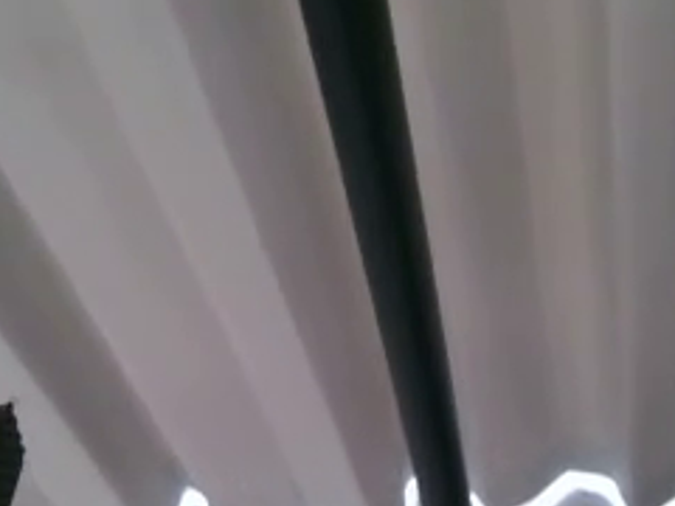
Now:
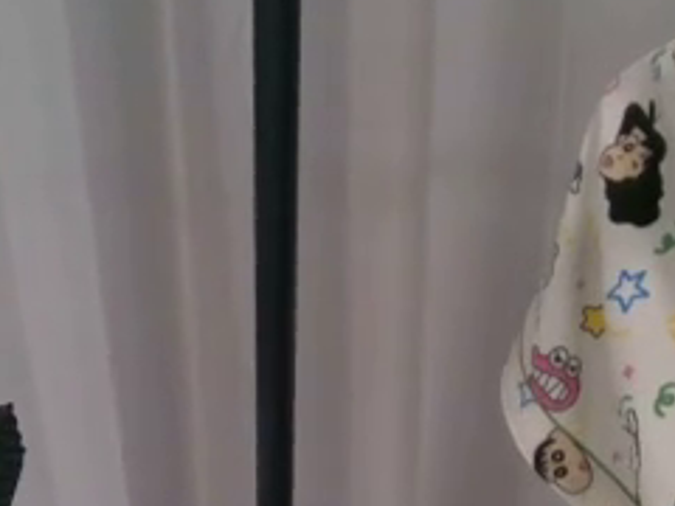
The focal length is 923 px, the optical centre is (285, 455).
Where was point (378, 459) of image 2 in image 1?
[571, 241]
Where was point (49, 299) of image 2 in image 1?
[160, 147]
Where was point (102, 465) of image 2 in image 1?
[260, 298]
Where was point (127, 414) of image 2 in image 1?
[276, 244]
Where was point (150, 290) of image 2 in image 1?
[272, 110]
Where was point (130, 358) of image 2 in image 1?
[266, 187]
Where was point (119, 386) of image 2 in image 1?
[260, 219]
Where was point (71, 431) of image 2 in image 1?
[219, 273]
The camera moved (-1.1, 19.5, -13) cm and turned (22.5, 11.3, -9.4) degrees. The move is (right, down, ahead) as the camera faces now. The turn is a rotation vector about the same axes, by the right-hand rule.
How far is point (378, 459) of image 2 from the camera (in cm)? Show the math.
Match in image 1: (571, 241)
Lens distortion: small
Corrected for the turn = (571, 241) rotated by (-22.5, -11.3, 9.4) degrees = (379, 642)
Parallax in y = 642 - 459 = 183 px
Pixels from centre = 642 - 455 = 187 px
Depth = (focal length · move down - pixels from centre · move ahead) / parallax = (923 · 19.5 - 187 · (-13)) / 183 = (17998.5 - (-2431)) / 183 = 20429.5 / 183 = 111.6 cm
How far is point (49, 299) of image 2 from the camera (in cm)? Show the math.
Match in image 1: (160, 147)
Lens distortion: small
Corrected for the turn = (160, 147) rotated by (-22.5, -11.3, 9.4) degrees = (1, 484)
Parallax in y = 484 - 299 = 185 px
Pixels from centre = 484 - 455 = 29 px
Depth = (focal length · move down - pixels from centre · move ahead) / parallax = (923 · 19.5 - 29 · (-13)) / 185 = (17998.5 - (-377)) / 185 = 18375.5 / 185 = 99.3 cm
